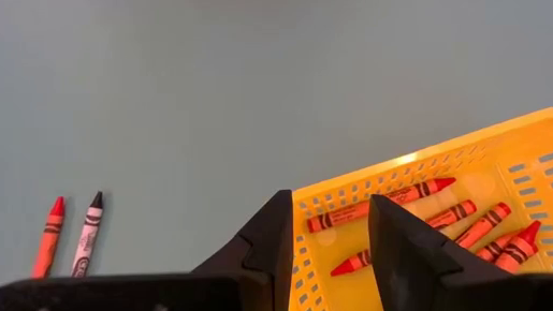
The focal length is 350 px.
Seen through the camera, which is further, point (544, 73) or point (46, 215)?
point (46, 215)

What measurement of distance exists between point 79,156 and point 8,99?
0.272 ft

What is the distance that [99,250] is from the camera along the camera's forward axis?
23.4 cm

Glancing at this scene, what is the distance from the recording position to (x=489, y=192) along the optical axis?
19.6 centimetres

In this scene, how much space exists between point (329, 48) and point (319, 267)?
144 millimetres

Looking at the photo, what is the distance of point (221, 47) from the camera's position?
255mm

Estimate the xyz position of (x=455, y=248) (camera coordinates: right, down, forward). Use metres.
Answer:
(0.037, 0.019, 0.069)

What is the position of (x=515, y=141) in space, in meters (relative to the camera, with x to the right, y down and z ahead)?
(0.124, -0.007, 0.171)

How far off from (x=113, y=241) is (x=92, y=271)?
0.86 inches

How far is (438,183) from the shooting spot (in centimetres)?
19.8

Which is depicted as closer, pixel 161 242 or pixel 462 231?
pixel 462 231

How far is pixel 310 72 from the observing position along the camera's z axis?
9.34 inches

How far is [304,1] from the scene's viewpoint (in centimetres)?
25.2

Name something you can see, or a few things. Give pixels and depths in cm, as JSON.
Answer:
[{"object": "red crayon", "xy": [49, 237], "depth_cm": 23.4}]

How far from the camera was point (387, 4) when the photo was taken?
239 mm

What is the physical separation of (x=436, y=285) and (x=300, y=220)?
0.469 ft

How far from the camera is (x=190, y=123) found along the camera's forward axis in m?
0.244

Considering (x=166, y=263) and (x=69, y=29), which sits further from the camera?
(x=69, y=29)
